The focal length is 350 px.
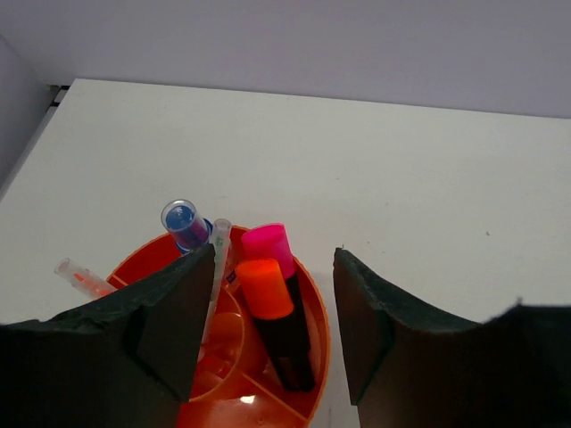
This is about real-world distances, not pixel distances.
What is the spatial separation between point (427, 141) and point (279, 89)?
0.174 metres

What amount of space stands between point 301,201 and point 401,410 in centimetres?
28.3

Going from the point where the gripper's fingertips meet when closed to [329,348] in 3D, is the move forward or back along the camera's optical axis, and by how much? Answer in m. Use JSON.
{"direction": "forward", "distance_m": 0.051}

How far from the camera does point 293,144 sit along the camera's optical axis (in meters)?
0.375

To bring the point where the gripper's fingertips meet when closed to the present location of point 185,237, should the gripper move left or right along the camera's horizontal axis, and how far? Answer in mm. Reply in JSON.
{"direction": "left", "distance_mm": 44}

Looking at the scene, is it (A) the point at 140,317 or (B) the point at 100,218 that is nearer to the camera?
(A) the point at 140,317

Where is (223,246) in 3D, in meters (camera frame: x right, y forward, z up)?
(-0.028, 0.161, -0.013)

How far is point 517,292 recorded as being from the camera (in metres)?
0.290

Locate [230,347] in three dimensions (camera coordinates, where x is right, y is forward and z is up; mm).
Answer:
(-32, 201, -75)

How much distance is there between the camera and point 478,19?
11.58 inches

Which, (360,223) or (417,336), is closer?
(417,336)

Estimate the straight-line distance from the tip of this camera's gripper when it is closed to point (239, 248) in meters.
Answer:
0.072

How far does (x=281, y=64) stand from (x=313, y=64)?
3.5cm

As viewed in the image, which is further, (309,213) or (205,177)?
(205,177)

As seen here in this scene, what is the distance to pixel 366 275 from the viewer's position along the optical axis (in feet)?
0.359

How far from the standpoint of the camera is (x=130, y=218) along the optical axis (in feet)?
1.149

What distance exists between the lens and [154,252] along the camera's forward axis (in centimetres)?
23.4

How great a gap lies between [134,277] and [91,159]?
0.223m

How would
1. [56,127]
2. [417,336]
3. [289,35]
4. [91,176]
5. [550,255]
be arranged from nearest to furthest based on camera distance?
[417,336], [550,255], [289,35], [91,176], [56,127]

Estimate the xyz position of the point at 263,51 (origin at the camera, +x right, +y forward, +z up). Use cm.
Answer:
(-2.3, 36.3, 17.3)

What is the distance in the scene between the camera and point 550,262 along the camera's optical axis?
0.979 ft

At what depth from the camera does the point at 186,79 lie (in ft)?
1.376

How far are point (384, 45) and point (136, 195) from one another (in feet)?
0.942

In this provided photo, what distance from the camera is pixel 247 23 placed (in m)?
0.339

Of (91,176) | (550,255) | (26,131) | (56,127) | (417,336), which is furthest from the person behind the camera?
(26,131)

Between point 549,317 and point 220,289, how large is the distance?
16.9 cm

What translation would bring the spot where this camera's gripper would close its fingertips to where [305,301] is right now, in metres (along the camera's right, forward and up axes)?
(0.019, 0.080, -0.039)
